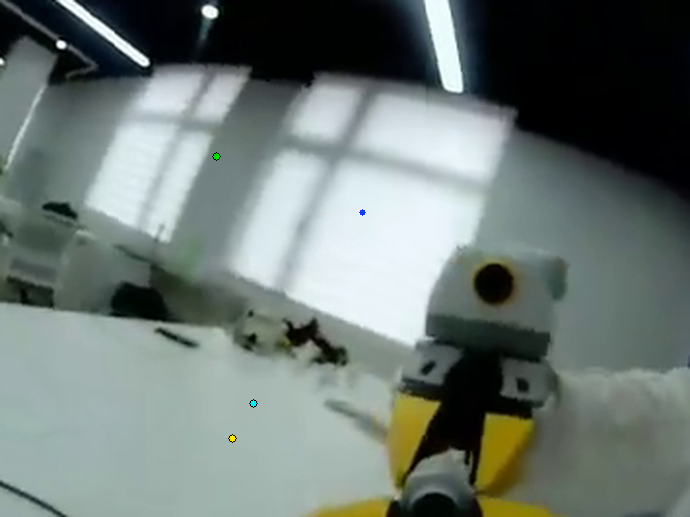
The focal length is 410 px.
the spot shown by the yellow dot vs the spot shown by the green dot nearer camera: The spot shown by the yellow dot
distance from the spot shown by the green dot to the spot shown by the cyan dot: 2.70 m
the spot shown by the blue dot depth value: 2.76 m
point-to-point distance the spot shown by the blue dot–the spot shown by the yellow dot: 2.12 m
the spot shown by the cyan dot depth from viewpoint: 1.03 m
